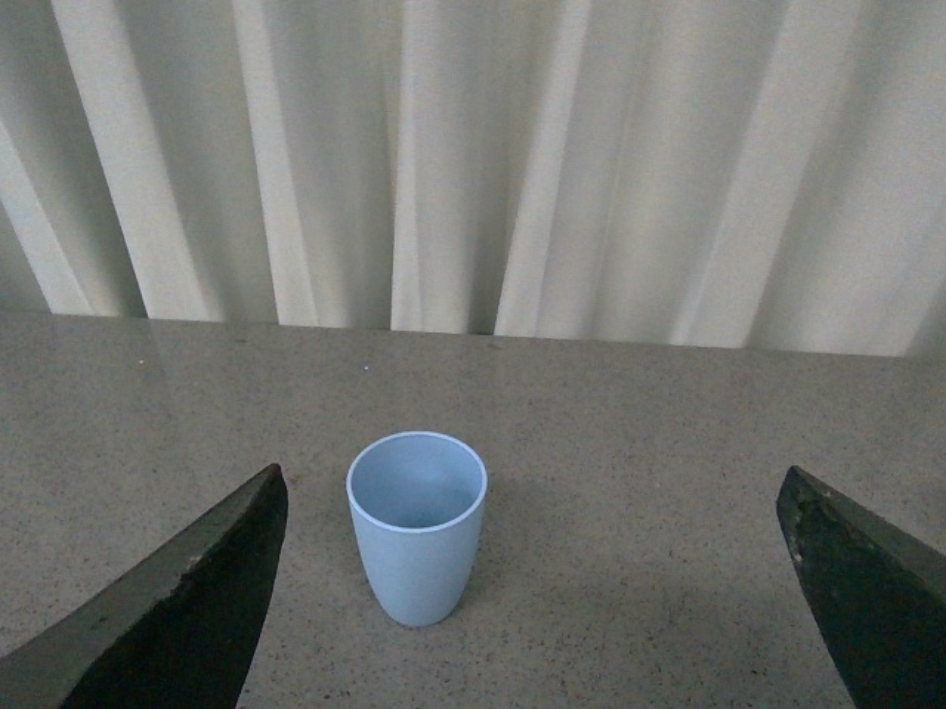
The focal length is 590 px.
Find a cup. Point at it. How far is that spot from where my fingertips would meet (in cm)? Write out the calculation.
Where the fingertips would meet: pixel (524, 487), depth: about 10.2 cm
Cup: pixel (416, 483), depth: about 38.6 cm
Ahead = object depth - fingertip depth = 38.6 - 10.2 = 28.4 cm
Right of the fingertips: about -4.6 cm
Down from the fingertips: about 5.7 cm
Total distance = sqrt(ahead^2 + right^2 + down^2) = sqrt(28.4^2 + (-4.6)^2 + 5.7^2) = 29.3 cm
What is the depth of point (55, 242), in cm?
63.3
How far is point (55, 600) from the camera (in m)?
0.376
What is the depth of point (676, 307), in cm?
67.1
